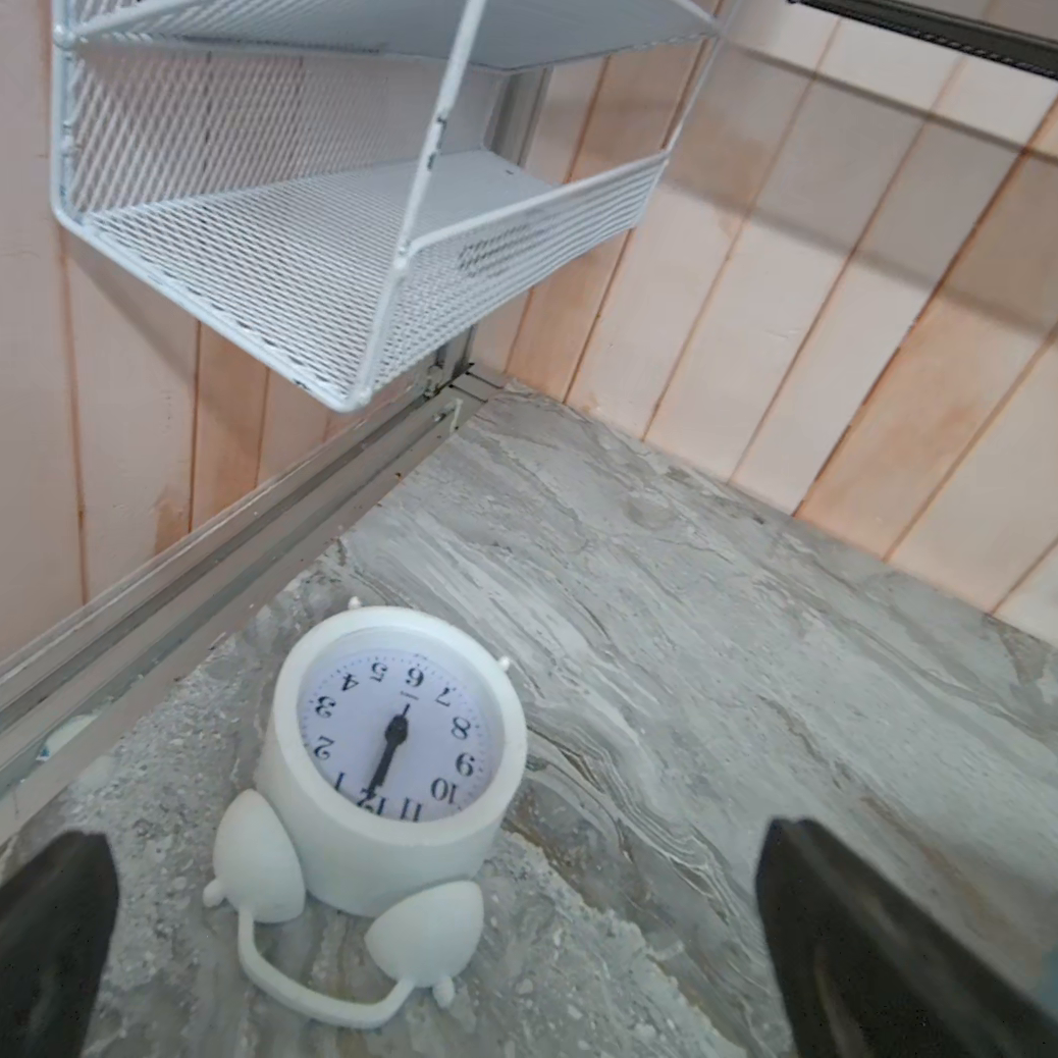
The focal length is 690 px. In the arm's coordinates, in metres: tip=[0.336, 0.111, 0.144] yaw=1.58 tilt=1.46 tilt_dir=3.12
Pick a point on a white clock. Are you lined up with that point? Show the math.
White clock: at (397, 737)
Where the gripper would land if it went straight down: below the picture
Gap right in the picture ≈ 0.010 m
Gap up in the picture ≈ 0.089 m
Picture right, in the arm's axes = (cos(yaw), sin(yaw)) = (cos(1.58), sin(1.58)) = (-0.009, 1.000)
Picture up, in the arm's axes = (-sin(yaw), cos(yaw)) = (-1.000, -0.009)
Move = gap right · picture right + gap up · picture up = 0.010 · (-0.009, 1.000) + 0.089 · (-1.000, -0.009) = (-0.089, 0.009) m
New position = tip + move = (0.336, 0.111) + (-0.089, 0.009) = (0.247, 0.120) m
Distance to move = √((-0.089)² + 0.009²) = 0.089 m
Lined up (within 0.02 m)? 0.089 ≥ 0.02, so no
